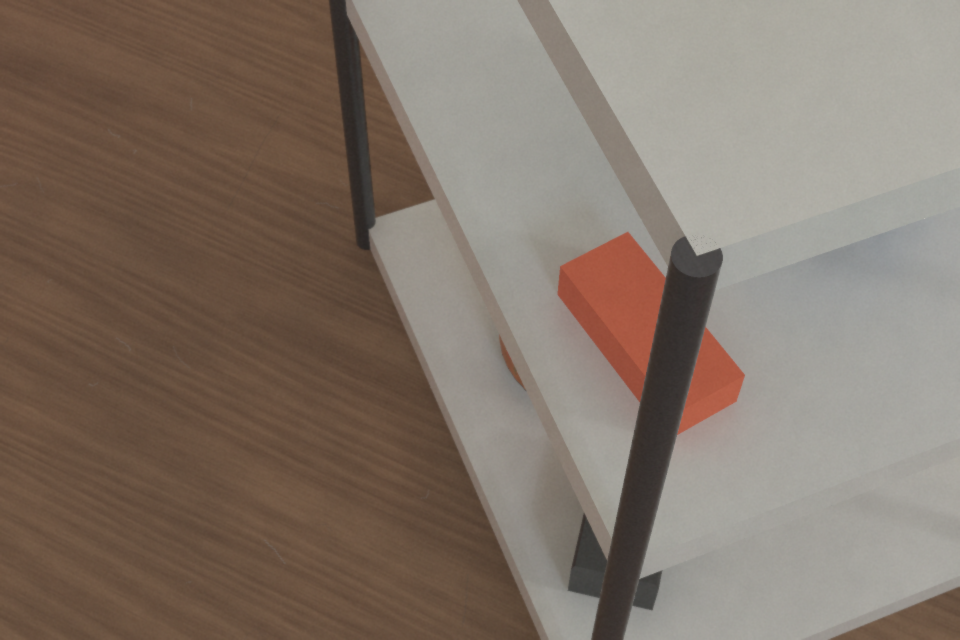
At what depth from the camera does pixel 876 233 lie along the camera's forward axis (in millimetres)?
279

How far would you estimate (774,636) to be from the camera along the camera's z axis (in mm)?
518

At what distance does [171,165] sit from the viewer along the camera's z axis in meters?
0.648

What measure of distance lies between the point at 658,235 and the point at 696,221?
13mm

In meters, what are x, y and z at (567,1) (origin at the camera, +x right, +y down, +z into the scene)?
(0.018, -0.064, 0.292)

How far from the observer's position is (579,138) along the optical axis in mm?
456

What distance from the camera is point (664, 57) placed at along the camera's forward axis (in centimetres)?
28.4

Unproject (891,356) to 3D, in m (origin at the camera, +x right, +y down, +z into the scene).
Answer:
(0.118, 0.010, 0.415)

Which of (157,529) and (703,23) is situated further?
(157,529)

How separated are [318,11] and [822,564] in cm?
35.5

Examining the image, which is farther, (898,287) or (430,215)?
(430,215)

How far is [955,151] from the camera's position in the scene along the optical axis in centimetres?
27.2

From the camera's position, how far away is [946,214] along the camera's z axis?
1.449 ft

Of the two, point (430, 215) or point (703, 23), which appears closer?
point (703, 23)

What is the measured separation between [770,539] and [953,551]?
0.222 ft

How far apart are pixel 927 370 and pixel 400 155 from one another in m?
0.304

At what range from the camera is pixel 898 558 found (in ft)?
1.754
